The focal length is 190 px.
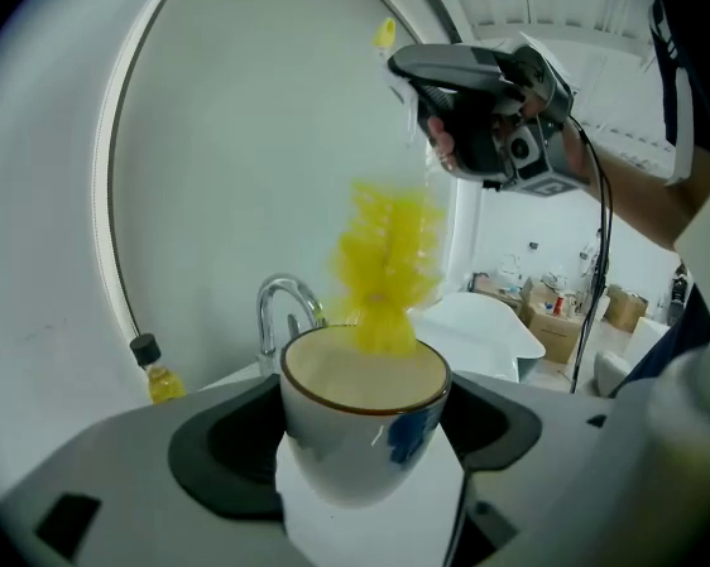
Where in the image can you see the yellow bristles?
(387, 260)

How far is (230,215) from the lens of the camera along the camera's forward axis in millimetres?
375

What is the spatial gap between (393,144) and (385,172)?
0.163 meters

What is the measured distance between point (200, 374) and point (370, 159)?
90.6 centimetres

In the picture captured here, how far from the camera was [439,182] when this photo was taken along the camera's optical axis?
48.91 inches

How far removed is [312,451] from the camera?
0.076m

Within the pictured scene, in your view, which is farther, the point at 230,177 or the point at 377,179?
the point at 377,179

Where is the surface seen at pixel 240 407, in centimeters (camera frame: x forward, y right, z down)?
(6.5, -4.8, 5.2)

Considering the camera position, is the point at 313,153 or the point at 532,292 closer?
the point at 313,153

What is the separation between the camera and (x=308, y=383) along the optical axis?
78 mm

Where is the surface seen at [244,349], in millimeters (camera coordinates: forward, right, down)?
(466, -303, 179)

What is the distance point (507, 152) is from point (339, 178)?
56.8cm

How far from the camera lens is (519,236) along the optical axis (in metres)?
3.517

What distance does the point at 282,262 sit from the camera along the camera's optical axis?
0.511 m

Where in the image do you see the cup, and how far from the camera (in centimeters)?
(363, 409), 6.6 centimeters

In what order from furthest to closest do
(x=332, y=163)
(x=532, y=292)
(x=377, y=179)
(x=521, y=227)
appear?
(x=521, y=227) > (x=532, y=292) > (x=377, y=179) > (x=332, y=163)

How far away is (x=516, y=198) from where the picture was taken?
3293 millimetres

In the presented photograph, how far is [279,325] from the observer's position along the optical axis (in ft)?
1.694
